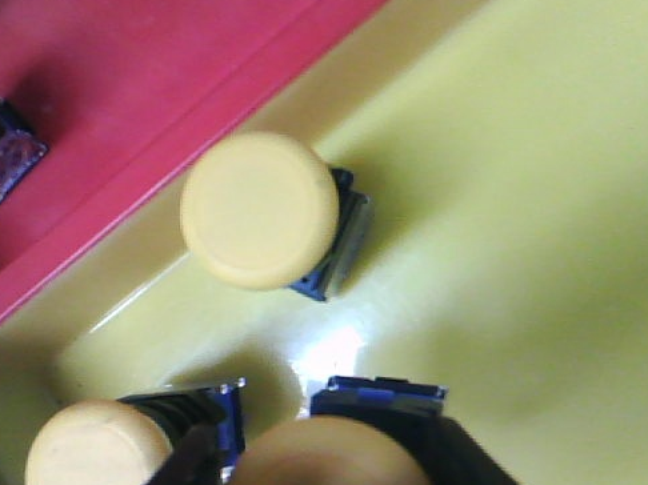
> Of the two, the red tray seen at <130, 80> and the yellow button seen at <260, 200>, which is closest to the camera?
yellow button
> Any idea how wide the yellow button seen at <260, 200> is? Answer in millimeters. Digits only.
39
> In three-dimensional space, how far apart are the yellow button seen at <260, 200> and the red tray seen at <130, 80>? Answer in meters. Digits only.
0.121
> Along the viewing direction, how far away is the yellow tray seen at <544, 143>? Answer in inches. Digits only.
8.5
